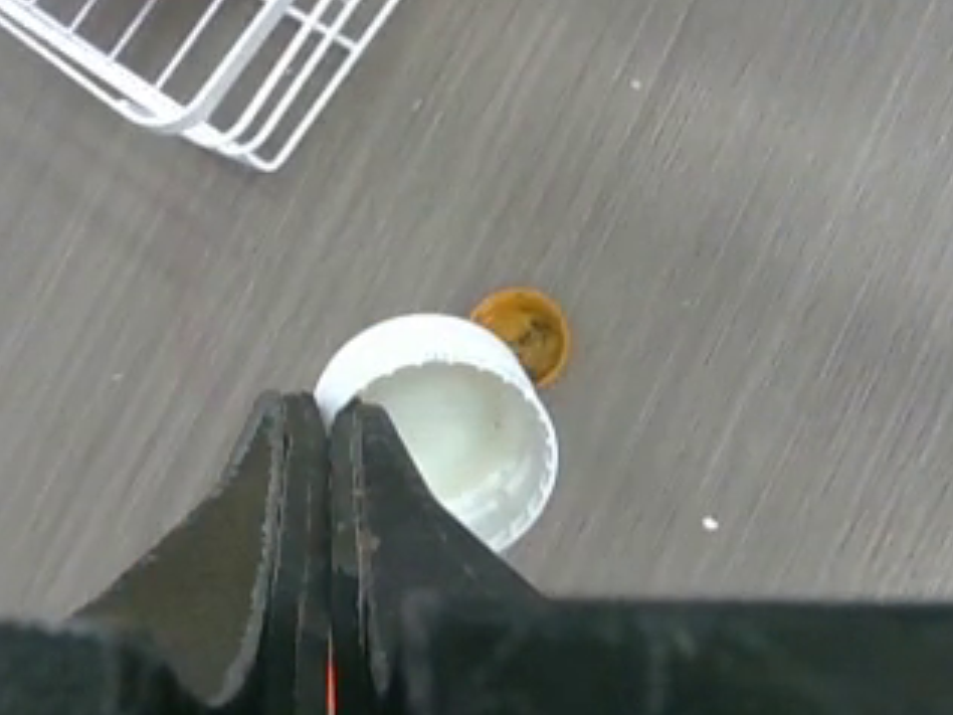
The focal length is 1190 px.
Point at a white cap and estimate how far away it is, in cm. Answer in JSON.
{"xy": [441, 420], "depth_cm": 15.0}
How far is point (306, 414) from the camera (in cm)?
13.6
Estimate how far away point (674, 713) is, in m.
0.033
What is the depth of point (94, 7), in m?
0.562
